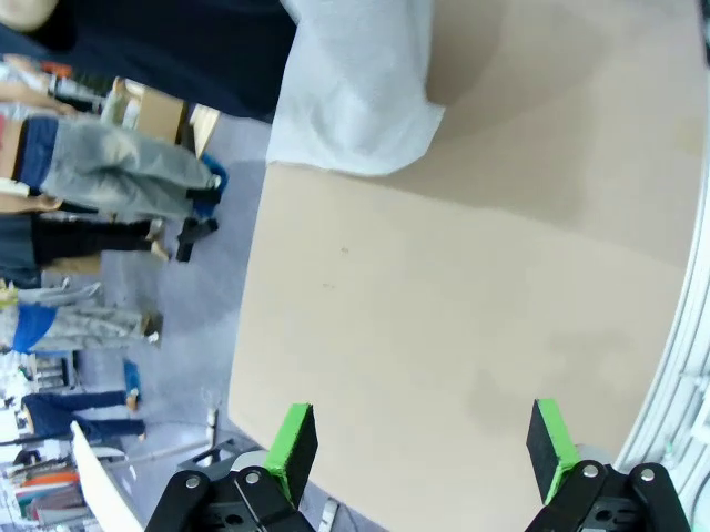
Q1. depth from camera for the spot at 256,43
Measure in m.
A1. 0.561

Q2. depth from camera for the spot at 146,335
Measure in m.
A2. 2.616

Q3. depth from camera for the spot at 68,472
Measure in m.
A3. 3.611

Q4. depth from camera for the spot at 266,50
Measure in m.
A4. 0.580

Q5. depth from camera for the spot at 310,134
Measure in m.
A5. 0.556

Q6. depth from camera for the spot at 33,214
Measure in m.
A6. 1.783

